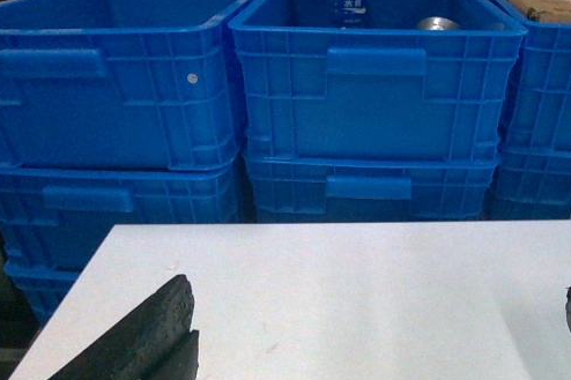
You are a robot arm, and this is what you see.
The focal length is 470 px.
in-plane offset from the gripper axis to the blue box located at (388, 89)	Right by 4.0 cm; down by 11.0 cm
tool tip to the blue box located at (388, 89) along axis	41.6 cm
